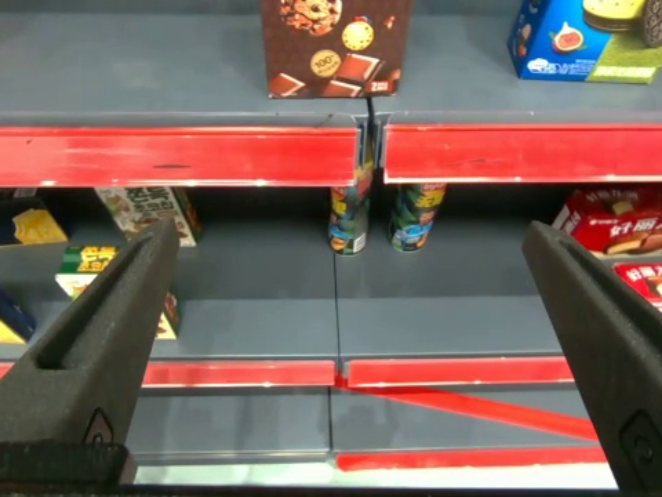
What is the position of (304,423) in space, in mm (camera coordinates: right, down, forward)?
(-57, 365, 941)

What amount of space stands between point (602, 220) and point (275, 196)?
49.7cm

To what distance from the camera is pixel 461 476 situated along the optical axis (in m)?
1.00

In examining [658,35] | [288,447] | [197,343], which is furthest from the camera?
[288,447]

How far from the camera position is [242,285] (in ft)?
2.21

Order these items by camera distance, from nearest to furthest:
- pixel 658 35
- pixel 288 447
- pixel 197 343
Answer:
pixel 658 35 < pixel 197 343 < pixel 288 447

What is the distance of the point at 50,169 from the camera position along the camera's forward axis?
32.3 cm

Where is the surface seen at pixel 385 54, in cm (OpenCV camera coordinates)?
(3.7, -13.1, 30.3)

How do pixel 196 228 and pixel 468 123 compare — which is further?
pixel 196 228

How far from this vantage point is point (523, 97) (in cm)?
32.1

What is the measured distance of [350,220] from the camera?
0.64 metres

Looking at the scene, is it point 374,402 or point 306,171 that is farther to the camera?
point 374,402

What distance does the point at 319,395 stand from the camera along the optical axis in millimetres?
968

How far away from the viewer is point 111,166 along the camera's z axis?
0.33 metres

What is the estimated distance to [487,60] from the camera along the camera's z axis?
1.135 ft

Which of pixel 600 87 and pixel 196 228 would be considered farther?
pixel 196 228

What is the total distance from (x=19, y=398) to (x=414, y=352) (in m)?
0.58

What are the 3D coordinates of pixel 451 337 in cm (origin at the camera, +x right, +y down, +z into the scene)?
(16.6, 12.3, 62.5)

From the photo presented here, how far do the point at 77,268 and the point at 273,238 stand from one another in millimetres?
286

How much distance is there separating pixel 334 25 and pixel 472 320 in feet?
1.55

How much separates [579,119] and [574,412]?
0.79 metres

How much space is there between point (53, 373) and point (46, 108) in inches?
11.59

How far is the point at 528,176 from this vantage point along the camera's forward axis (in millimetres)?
337
